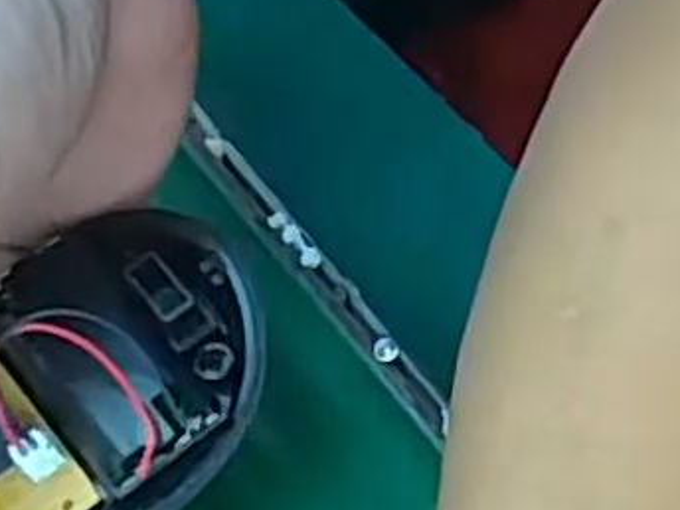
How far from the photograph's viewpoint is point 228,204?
0.305m

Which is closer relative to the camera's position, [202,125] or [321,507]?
[321,507]

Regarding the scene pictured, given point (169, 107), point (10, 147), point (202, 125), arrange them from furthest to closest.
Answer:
point (202, 125), point (169, 107), point (10, 147)

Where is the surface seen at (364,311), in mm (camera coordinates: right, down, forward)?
(6, 13, 283)

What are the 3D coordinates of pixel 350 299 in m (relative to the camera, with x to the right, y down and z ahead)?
(0.003, 0.010, 0.286)

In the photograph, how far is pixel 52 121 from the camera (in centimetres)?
20.0

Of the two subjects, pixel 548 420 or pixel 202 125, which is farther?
pixel 202 125

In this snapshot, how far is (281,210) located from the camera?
30.0 centimetres

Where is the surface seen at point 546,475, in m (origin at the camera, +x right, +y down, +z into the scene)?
(0.032, 0.035, 0.194)

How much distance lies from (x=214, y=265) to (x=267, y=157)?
0.081 metres

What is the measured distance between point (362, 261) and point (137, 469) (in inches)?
3.78

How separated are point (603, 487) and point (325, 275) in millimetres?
114

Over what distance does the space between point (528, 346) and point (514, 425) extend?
14mm

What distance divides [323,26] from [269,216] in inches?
2.24

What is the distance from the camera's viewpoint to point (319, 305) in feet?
0.942

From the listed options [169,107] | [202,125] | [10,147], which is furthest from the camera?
[202,125]

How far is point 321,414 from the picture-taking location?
267 mm

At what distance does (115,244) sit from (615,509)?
0.104 m

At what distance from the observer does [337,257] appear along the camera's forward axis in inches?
11.49

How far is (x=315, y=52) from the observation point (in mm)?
322

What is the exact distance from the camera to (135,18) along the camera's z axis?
22.3 cm

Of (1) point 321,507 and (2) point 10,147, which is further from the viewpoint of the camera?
(1) point 321,507

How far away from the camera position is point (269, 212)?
0.302 metres
